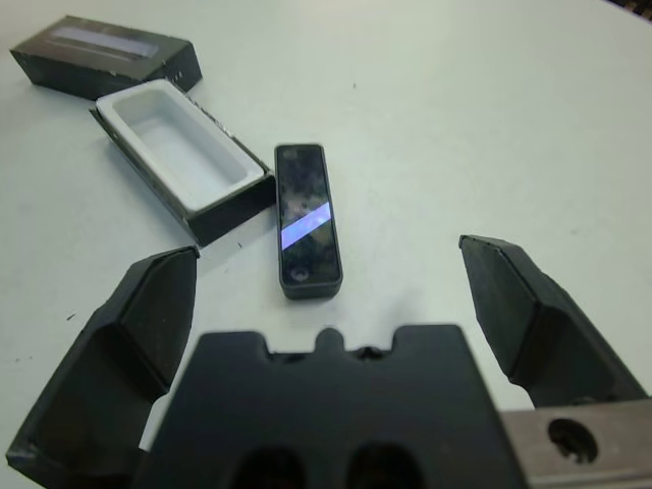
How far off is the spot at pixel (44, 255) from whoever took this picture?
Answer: ~139 millimeters
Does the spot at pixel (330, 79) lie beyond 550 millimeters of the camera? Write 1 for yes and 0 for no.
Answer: 0
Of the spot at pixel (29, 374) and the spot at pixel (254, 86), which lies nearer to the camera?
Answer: The spot at pixel (29, 374)
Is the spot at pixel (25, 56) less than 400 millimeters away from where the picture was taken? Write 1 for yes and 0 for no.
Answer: 1
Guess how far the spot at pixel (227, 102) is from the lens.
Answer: ~206 millimeters
